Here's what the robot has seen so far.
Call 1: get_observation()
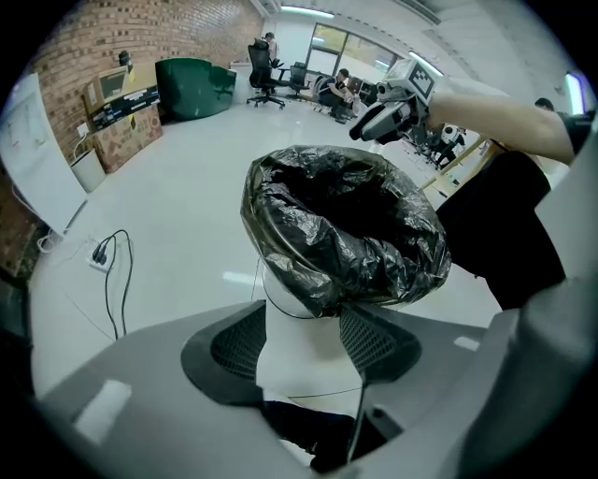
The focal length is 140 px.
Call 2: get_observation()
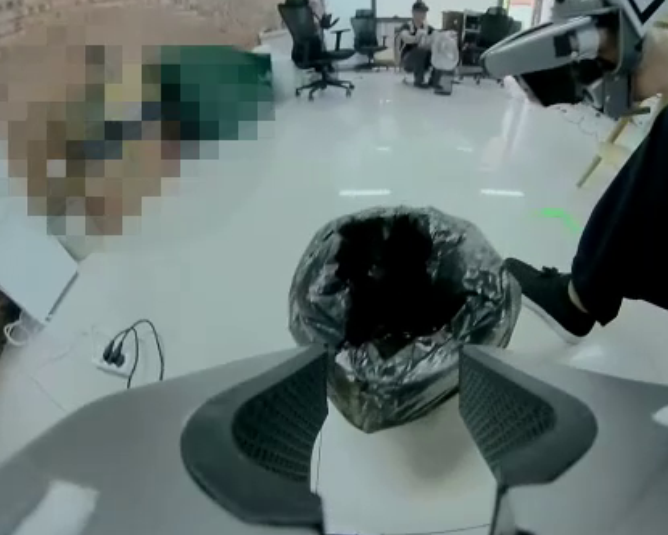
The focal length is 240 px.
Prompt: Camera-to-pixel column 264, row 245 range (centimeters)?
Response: approximately 82.0 centimetres

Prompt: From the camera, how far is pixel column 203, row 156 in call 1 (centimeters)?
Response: approximately 68.2 centimetres

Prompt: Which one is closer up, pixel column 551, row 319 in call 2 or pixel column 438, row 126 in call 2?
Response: pixel column 551, row 319 in call 2

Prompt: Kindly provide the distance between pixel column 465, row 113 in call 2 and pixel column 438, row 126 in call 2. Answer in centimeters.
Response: approximately 49.2 centimetres

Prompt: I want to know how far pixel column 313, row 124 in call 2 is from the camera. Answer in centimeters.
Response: approximately 162.2 centimetres

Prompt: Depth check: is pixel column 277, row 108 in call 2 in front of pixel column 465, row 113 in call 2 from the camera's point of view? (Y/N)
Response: N

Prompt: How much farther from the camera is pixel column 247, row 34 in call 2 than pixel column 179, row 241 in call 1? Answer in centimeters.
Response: 188.3 centimetres

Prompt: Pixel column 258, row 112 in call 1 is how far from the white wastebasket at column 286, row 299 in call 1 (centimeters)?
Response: approximately 222.8 centimetres

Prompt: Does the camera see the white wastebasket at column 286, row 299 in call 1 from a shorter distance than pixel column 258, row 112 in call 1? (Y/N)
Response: Y

